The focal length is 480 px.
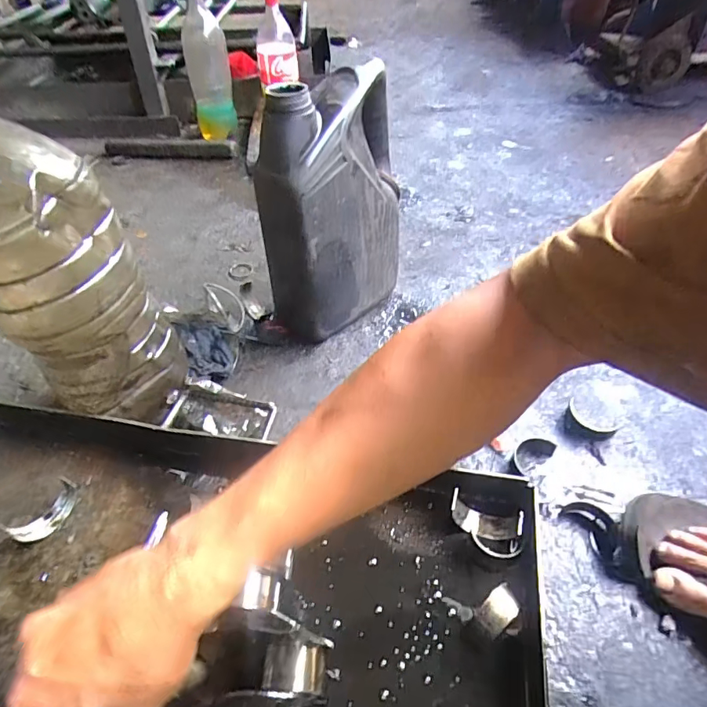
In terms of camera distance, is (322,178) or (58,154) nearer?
(58,154)

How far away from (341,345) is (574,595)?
1.426ft

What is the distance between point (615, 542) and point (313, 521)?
0.403 metres

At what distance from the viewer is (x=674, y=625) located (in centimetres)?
44.9

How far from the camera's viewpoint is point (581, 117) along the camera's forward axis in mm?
1380

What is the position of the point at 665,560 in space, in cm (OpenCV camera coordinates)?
(31.0, 20.6, 47.6)

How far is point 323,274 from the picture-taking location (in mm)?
651

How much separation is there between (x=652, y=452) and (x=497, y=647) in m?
0.318

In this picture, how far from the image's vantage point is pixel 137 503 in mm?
539

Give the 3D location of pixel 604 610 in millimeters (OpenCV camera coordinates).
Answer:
(243, 249, 462)

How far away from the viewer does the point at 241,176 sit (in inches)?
46.59

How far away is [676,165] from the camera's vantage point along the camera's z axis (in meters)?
0.206

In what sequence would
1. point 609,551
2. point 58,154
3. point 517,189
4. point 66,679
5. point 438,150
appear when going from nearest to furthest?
point 66,679
point 58,154
point 609,551
point 517,189
point 438,150

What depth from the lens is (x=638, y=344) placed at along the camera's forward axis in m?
0.216

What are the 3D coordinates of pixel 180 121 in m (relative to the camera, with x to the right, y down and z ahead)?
(-0.510, -0.685, 1.411)

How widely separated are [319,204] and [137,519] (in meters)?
0.418

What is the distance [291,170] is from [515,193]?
26.46 inches

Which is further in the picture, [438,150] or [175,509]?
[438,150]

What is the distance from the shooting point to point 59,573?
1.608 ft

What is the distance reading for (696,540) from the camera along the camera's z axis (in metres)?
0.479

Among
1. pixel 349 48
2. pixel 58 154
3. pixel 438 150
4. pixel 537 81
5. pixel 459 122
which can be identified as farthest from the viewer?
pixel 349 48

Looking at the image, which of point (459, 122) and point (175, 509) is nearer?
point (175, 509)

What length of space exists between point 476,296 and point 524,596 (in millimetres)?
336
